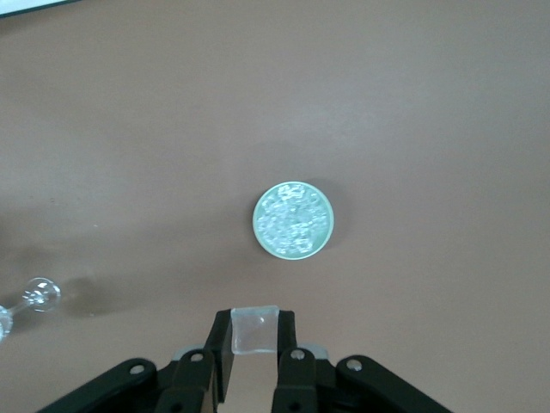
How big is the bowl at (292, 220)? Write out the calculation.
Actual size: about 13.8 cm
Edges: (253, 221), (333, 221)
Size in pixels = 333 - 253 = 80 px
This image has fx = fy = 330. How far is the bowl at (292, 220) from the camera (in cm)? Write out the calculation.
Depth = focal length * actual size / size in pixels = 330 * 13.8 / 80 = 56.9 cm
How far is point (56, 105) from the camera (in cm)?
59.8
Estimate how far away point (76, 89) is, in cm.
59.3
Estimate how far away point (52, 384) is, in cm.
67.4
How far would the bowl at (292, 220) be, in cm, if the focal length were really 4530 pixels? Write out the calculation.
Depth = focal length * actual size / size in pixels = 4530 * 13.8 / 80 = 781.4 cm
